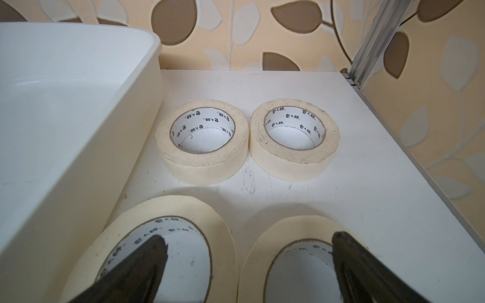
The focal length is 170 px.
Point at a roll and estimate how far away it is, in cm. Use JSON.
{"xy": [295, 135], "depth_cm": 26.8}
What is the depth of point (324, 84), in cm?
37.4
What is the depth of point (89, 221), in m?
0.129
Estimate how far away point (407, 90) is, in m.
0.320
